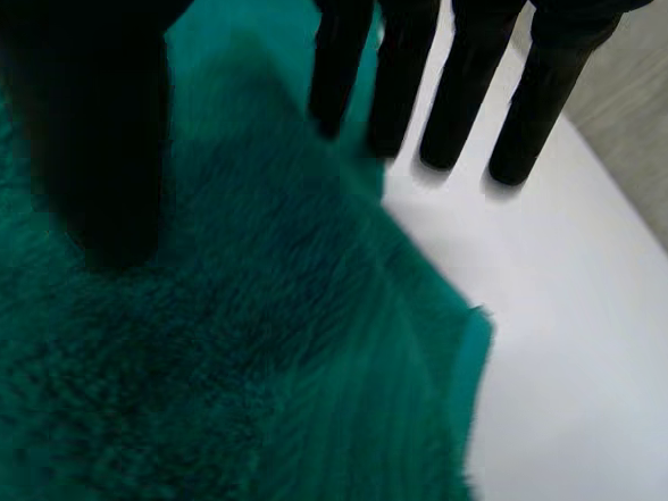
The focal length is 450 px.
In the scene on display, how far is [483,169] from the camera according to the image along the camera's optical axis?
11.95 inches

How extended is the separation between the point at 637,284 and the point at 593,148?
0.728 ft

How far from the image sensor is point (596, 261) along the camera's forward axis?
335mm

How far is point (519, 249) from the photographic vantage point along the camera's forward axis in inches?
10.73

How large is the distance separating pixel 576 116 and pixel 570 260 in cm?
30.7

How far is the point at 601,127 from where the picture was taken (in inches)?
20.12

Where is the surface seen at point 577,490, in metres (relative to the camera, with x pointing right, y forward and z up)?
(0.103, 0.188, -0.101)

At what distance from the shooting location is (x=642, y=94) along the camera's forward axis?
1.571ft

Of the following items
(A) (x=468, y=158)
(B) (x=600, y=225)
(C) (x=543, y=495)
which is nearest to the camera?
(C) (x=543, y=495)

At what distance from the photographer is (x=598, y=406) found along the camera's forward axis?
0.754ft

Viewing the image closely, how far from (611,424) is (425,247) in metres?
0.134

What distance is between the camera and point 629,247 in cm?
40.5

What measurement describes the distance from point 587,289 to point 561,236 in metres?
0.043

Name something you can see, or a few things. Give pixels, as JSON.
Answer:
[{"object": "towel", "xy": [205, 375]}]

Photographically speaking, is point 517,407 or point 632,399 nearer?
point 517,407

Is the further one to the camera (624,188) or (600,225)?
(624,188)

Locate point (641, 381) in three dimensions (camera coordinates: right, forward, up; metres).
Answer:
(0.189, 0.273, -0.080)

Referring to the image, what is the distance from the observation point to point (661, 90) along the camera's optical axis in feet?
1.525
